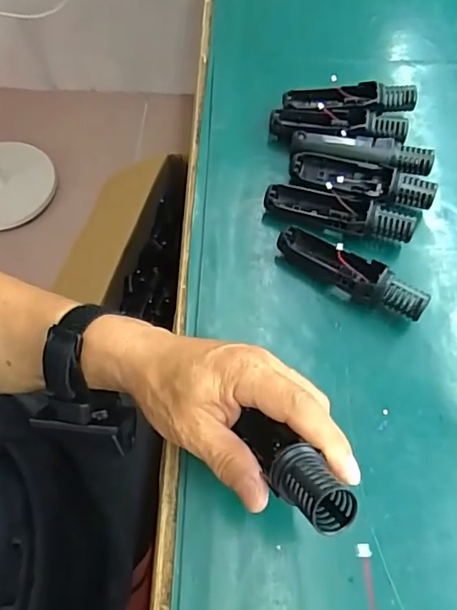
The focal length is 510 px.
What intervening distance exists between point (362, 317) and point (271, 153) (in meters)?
0.182

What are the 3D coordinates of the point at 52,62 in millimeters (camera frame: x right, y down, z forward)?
(-498, -689, 1443)

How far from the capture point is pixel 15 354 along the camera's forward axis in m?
0.346

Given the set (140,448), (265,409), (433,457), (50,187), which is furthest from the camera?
(50,187)

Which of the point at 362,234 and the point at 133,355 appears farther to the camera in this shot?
the point at 362,234

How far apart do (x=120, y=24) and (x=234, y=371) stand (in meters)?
1.329

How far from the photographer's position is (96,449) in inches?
18.22

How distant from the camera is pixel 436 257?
42.1 cm

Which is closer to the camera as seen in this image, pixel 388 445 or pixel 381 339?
pixel 388 445

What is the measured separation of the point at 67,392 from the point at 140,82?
1.351 metres

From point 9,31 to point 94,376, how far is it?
1393mm

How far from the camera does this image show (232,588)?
307mm

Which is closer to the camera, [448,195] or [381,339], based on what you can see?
[381,339]

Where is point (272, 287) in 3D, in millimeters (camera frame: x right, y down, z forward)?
(36, -14, 408)

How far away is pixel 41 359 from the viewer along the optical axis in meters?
0.344

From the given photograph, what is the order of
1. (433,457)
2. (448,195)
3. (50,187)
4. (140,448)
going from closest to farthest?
(433,457) < (448,195) < (140,448) < (50,187)

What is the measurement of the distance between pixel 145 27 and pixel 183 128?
0.438 m

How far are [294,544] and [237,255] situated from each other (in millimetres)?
221

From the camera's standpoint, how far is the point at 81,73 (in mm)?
1474

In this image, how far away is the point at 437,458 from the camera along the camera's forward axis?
34.3 centimetres

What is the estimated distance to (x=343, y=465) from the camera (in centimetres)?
25.9

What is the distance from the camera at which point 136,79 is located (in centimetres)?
146.5

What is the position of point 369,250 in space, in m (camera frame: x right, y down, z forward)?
(0.120, -0.047, 0.432)
